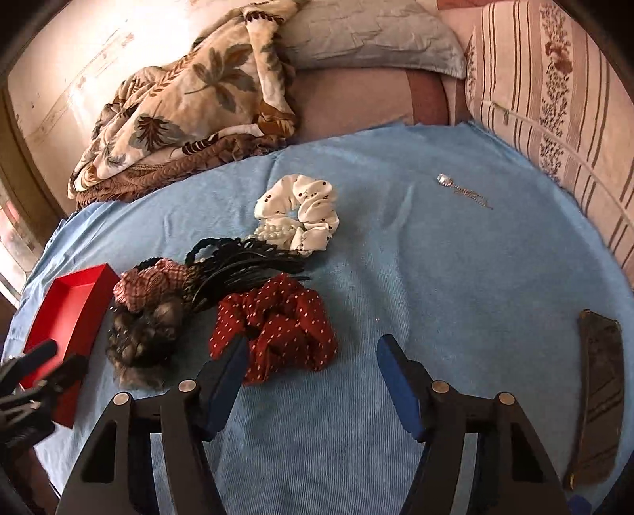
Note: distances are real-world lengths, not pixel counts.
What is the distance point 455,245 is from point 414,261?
1.93 inches

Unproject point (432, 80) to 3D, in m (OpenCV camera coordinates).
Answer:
(0.265, -0.429, 0.363)

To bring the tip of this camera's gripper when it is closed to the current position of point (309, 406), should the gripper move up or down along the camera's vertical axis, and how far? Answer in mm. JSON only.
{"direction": "down", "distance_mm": 52}

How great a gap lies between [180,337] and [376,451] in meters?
0.19

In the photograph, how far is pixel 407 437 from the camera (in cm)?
11.7

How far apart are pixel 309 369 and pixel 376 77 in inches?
20.83

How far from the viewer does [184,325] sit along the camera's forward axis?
0.681 ft

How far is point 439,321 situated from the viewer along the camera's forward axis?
0.16m

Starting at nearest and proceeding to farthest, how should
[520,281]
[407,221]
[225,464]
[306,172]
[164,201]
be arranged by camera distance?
[225,464]
[520,281]
[407,221]
[306,172]
[164,201]

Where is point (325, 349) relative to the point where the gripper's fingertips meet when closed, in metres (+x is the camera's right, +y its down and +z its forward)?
(0.007, 0.013, 0.025)

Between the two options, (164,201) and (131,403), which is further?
(164,201)

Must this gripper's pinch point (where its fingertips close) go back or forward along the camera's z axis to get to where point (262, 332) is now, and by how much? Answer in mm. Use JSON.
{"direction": "forward", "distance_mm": 27}

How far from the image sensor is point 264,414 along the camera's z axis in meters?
0.15

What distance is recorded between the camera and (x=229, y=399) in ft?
0.25

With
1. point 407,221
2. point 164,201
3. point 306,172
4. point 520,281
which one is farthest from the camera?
point 164,201

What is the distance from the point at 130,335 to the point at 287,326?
0.13 m

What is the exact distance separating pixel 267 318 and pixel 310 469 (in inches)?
4.23

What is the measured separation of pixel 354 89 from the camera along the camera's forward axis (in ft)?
1.27

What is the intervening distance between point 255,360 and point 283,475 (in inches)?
3.23

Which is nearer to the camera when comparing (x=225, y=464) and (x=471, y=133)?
(x=225, y=464)

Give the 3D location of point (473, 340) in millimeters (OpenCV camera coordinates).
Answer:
(118, 49, 146)

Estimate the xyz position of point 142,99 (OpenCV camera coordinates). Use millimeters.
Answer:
(-431, -440, 378)

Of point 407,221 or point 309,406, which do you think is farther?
point 407,221

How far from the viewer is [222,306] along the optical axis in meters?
0.18

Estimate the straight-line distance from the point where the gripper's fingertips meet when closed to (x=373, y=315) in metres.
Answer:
0.07

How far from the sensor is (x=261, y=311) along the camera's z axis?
0.16 metres

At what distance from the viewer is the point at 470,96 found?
324mm
